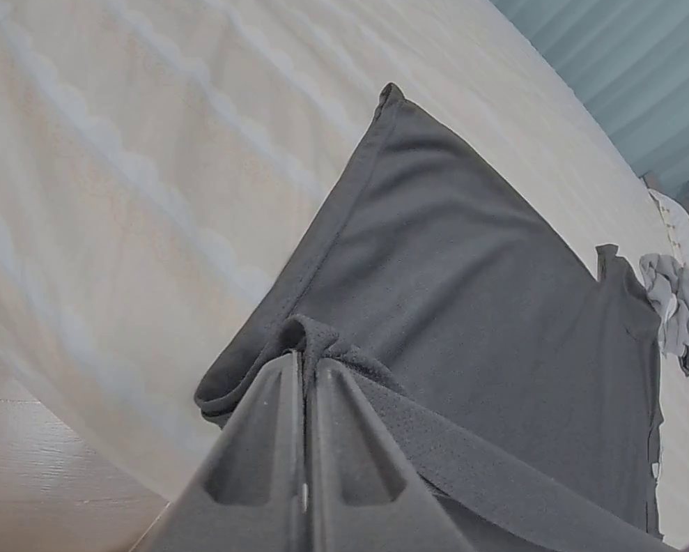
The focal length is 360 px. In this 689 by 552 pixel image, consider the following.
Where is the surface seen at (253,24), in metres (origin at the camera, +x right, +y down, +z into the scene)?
(-0.073, -0.202, 0.239)

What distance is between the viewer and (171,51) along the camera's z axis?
18.8 cm

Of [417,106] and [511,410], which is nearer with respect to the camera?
[511,410]

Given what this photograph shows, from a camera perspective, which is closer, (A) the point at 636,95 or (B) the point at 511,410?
(B) the point at 511,410

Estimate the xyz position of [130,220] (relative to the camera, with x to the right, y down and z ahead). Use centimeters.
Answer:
(-10.1, -2.2, 15.2)

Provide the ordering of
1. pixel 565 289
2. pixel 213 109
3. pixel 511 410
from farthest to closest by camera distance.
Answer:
pixel 565 289
pixel 511 410
pixel 213 109

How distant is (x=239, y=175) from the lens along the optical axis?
0.20 m

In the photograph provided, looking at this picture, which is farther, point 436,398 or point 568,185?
point 568,185

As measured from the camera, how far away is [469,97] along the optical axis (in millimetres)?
424

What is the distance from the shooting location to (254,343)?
173 mm

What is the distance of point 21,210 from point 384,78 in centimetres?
32.2

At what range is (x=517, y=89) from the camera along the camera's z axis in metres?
0.59

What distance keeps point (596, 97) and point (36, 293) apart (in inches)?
74.97

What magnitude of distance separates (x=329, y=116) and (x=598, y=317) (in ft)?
1.28

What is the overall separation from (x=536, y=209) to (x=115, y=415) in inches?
17.69

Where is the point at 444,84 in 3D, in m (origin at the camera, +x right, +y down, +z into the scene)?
(0.127, -0.227, 0.394)

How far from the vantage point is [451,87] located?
406 mm

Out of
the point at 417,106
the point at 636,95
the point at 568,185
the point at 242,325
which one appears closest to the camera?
the point at 242,325

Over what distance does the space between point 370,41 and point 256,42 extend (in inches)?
6.24

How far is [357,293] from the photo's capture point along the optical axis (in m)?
0.21

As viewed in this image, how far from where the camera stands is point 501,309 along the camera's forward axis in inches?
11.19

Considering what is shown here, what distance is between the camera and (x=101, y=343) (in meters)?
0.14

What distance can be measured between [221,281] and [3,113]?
0.14m
